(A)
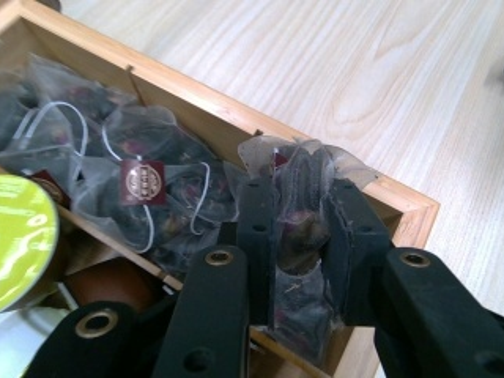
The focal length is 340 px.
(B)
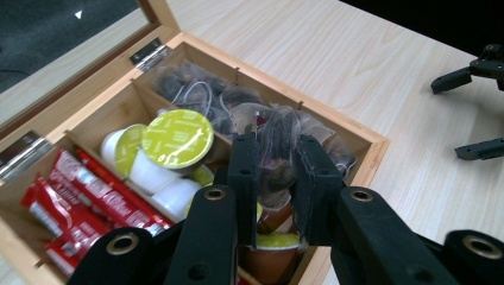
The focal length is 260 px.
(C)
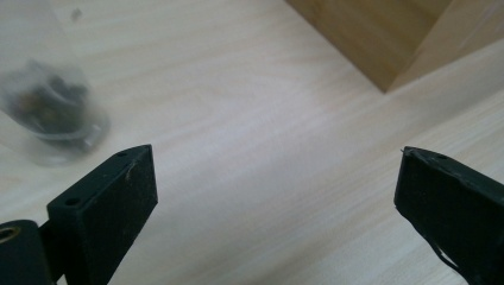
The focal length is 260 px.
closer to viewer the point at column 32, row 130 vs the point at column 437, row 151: point at column 32, row 130
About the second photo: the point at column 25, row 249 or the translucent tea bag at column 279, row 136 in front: translucent tea bag at column 279, row 136
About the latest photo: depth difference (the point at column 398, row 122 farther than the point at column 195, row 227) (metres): 0.04
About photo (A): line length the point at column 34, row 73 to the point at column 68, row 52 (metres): 0.02
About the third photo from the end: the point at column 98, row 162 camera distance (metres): 0.16
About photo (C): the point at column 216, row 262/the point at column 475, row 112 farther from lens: point at column 475, row 112
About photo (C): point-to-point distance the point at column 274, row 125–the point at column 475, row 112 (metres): 0.15
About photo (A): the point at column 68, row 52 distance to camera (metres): 0.18
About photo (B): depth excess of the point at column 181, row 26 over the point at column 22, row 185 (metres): 0.20
